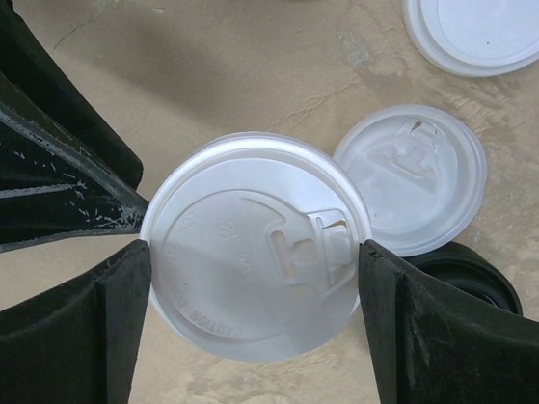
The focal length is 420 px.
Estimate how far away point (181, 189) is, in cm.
14.4
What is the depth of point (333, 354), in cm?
29.8
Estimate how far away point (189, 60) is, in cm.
24.7
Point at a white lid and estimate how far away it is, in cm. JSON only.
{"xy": [411, 157], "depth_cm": 25.2}
